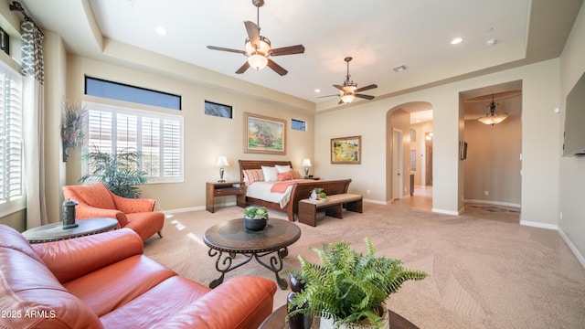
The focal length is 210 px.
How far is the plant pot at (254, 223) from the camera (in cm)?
223.0
